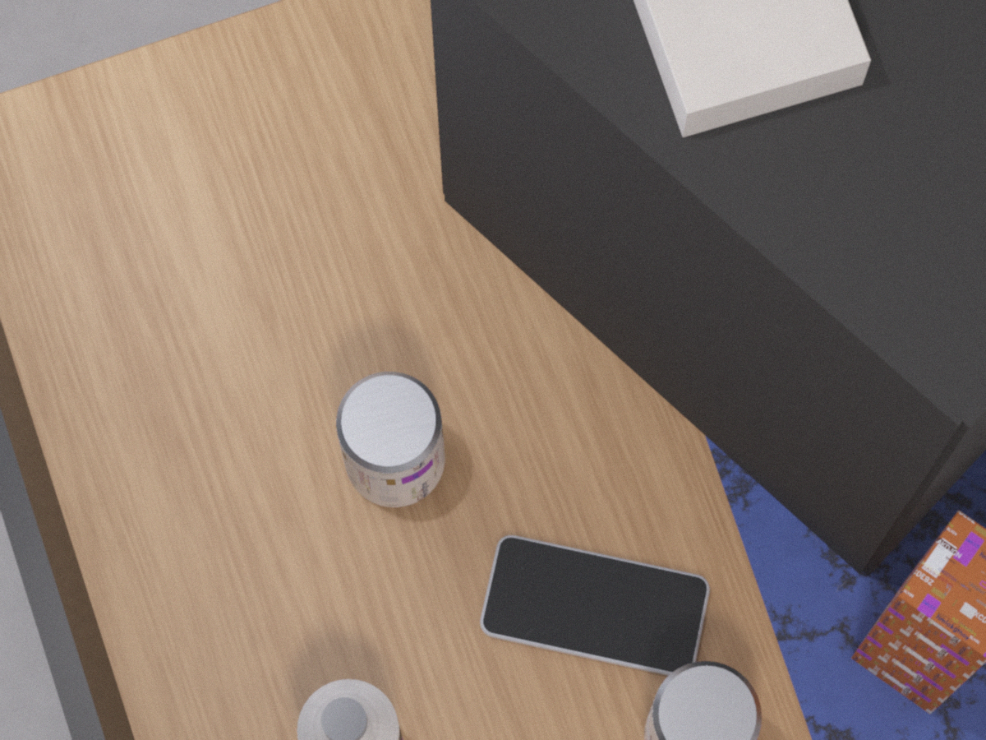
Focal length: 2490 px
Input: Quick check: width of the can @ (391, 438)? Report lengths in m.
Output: 0.07 m.
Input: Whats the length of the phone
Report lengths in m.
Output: 0.16 m.
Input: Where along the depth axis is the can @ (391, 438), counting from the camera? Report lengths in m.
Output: 1.74 m.
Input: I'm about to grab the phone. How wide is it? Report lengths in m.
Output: 0.08 m.
